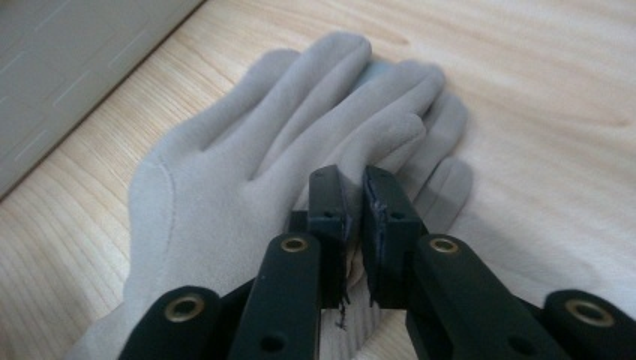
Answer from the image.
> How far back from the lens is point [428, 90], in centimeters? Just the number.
13.2
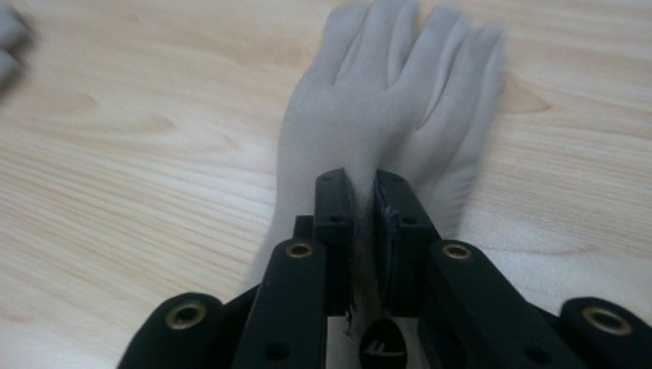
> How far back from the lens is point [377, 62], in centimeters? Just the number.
14.1
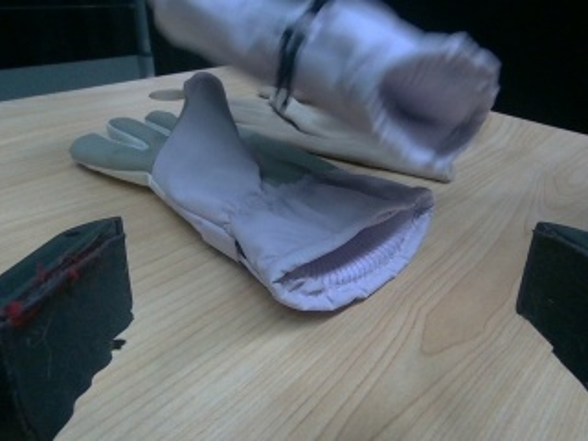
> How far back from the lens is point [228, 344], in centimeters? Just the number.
16.3
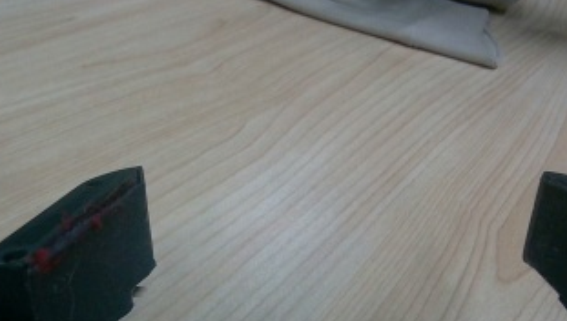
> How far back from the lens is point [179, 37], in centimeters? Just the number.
25.8
